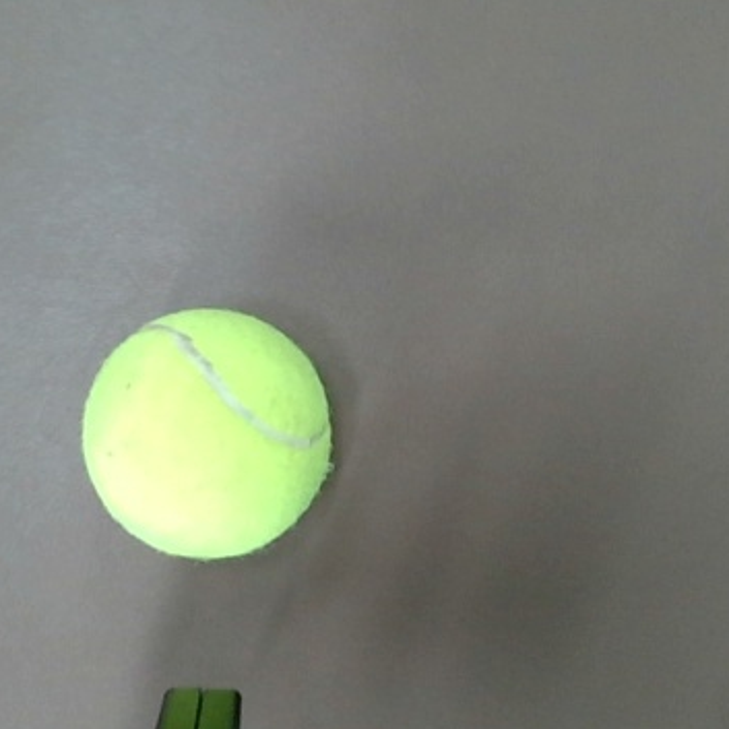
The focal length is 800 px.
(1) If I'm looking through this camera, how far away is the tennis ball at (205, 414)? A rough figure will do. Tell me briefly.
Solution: The depth of the tennis ball at (205, 414) is 19 centimetres.
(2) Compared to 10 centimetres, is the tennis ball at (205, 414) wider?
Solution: Nope.
